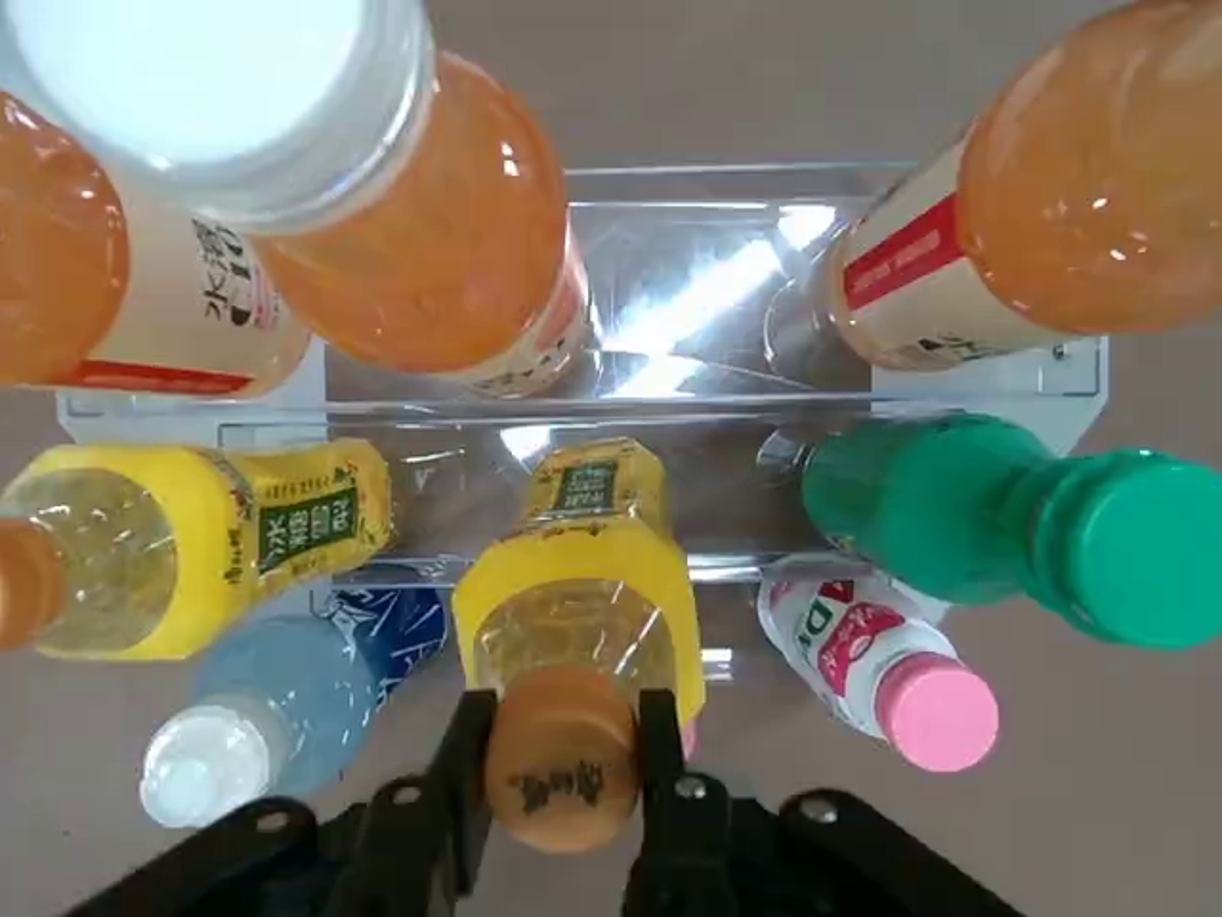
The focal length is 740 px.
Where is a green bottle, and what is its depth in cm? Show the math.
Pixel: (957, 501)
Endpoints: (1001, 599), (1036, 440)
Span in the image = sqrt((1036 - 1001)^2 + (599 - 440)^2) = 163 px
True span: about 4.9 cm
Depth = focal length * true span / span in the image = 740 * 4.9 / 163 = 22.2 cm
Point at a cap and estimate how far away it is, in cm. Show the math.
Pixel: (936, 707)
Endpoints: (899, 750), (974, 675)
Span in the image = sqrt((974 - 899)^2 + (750 - 675)^2) = 106 px
True span: about 3.8 cm
Depth = focal length * true span / span in the image = 740 * 3.8 / 106 = 26.5 cm
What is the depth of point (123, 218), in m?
0.16
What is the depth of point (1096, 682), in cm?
46.7
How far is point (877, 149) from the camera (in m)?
0.45
